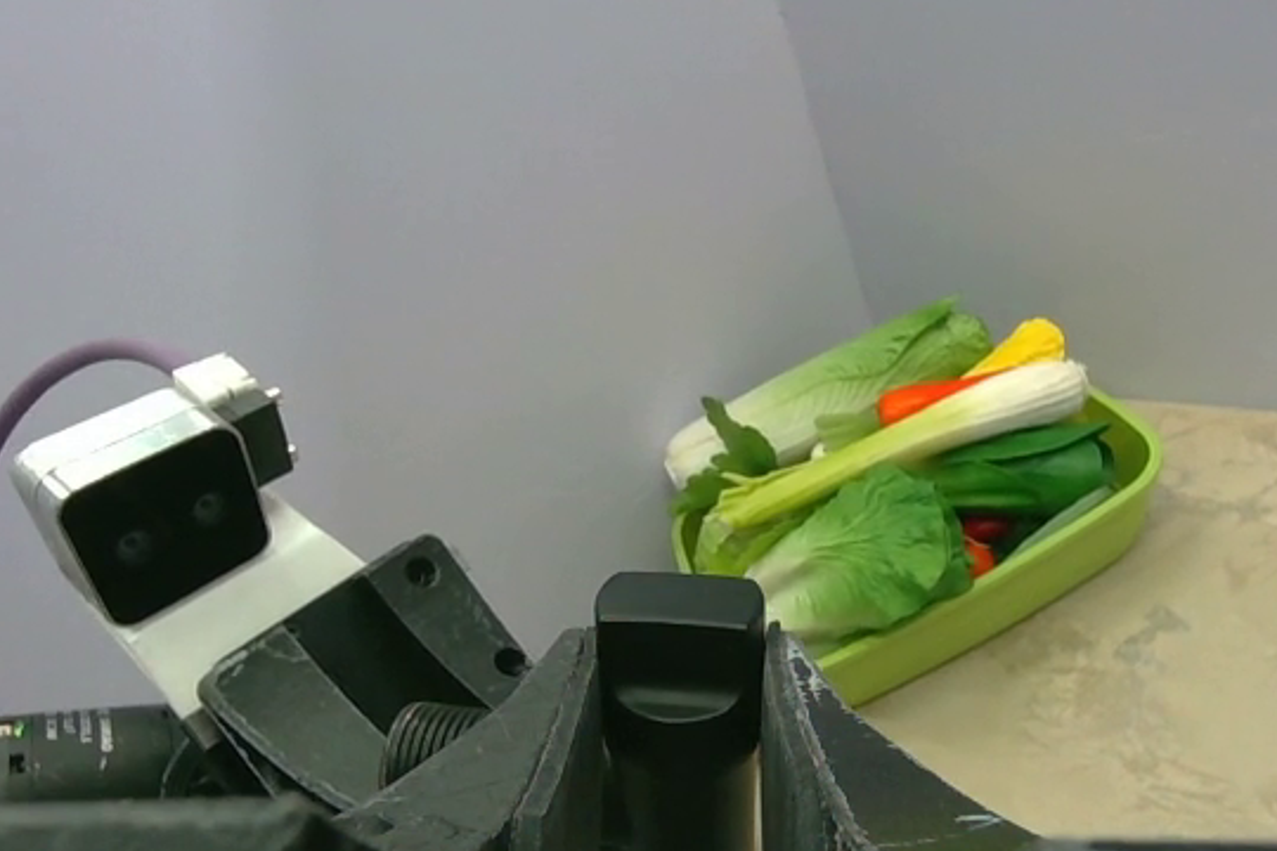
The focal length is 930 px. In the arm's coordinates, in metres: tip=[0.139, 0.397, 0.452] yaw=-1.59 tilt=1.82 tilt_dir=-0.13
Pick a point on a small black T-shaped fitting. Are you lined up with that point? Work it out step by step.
Small black T-shaped fitting: at (679, 634)
Spot straight below the gripper: (681, 653)
Error right in the image ≈ 0.005 m
Error up in the image ≈ -0.012 m (as if seen from straight overhead; perspective puts the point's pixel above the landing spot)
Image right, in the arm's axes = (cos(yaw), sin(yaw)) = (cos(-1.59), sin(-1.59)) = (-0.019, -1.000)
Image up, in the arm's axes = (-sin(yaw), cos(yaw)) = (1.000, -0.019)
Move = error right × image right + error up × image up = 0.005 × (-0.019, -1.000) + (-0.012) × (1.000, -0.019) = (-0.012, -0.005) m
Target = tip + move = (0.139, 0.397) + (-0.012, -0.005) = (0.127, 0.392) m
Length of the move = √((-0.012)² + (-0.005)²) = 0.013 m
Lined up (within 0.02 m)? 0.013 < 0.02, so yes
